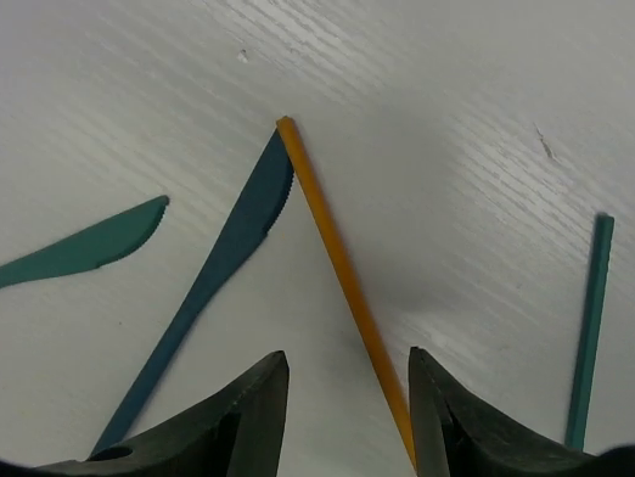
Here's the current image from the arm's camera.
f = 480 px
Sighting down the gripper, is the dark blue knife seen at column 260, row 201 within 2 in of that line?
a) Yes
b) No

a) Yes

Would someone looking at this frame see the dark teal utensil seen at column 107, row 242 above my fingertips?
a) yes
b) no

a) yes

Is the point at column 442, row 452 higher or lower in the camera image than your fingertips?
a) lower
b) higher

a) lower

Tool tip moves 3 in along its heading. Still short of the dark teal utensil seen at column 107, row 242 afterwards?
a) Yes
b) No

b) No

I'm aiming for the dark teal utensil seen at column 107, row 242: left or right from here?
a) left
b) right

a) left

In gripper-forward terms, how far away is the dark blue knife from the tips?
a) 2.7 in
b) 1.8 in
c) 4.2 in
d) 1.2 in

b) 1.8 in

